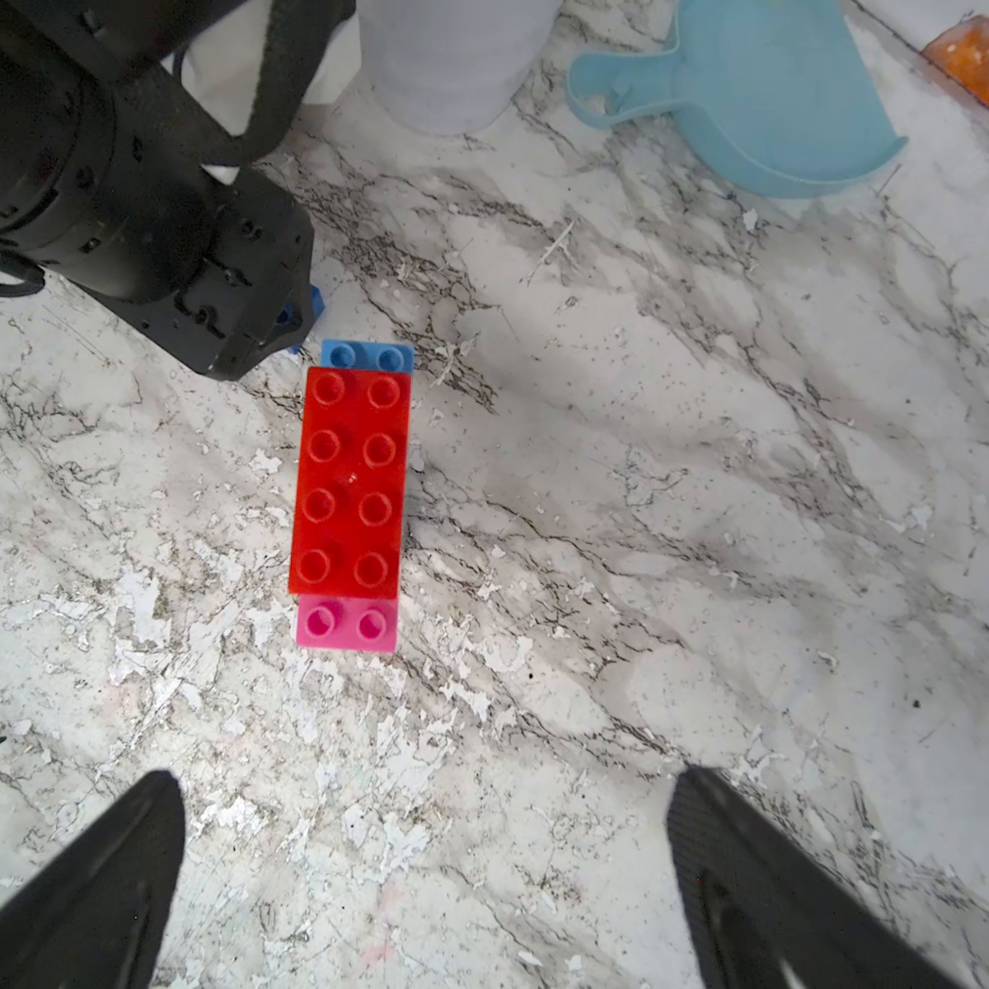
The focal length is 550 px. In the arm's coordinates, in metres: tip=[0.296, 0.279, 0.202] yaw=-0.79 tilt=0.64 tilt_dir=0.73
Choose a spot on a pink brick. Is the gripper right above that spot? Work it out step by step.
Pink brick: at (346, 625)
Spot straight below the gripper: (401, 668)
Error right in the picture ~ -0.019 m
Error up in the picture ~ 0.025 m
Picture right, in the arm's axes = (cos(yaw), sin(yaw)) = (cos(-0.79), sin(-0.79)) = (0.704, -0.710)
Picture up, in the arm's axes = (-sin(yaw), cos(yaw)) = (0.710, 0.704)
Move = error right * picture right + error up * picture up = -0.019 * (0.704, -0.710) + 0.025 * (0.710, 0.704) = (0.004, 0.031) m
Goal = tip + move = (0.296, 0.279) + (0.004, 0.031) = (0.300, 0.310) m
Distance to move = sqrt(0.004**2 + 0.031**2) = 0.031 m
Lined up (within 0.02 m)? 0.031 >= 0.02, so no
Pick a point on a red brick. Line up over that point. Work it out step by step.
Red brick: at (350, 479)
Spot straight below the gripper: (401, 668)
Error right in the picture ~ -0.017 m
Error up in the picture ~ 0.064 m
Picture right, in the arm's axes = (cos(yaw), sin(yaw)) = (cos(-0.79), sin(-0.79)) = (0.704, -0.710)
Picture up, in the arm's axes = (-sin(yaw), cos(yaw)) = (0.710, 0.704)
Move = error right * picture right + error up * picture up = -0.017 * (0.704, -0.710) + 0.064 * (0.710, 0.704) = (0.033, 0.057) m
Goal = tip + move = (0.296, 0.279) + (0.033, 0.057) = (0.329, 0.336) m
Distance to move = sqrt(0.033**2 + 0.057**2) = 0.066 m
Lined up before the move (within 0.02 m)? 0.066 >= 0.02, so no
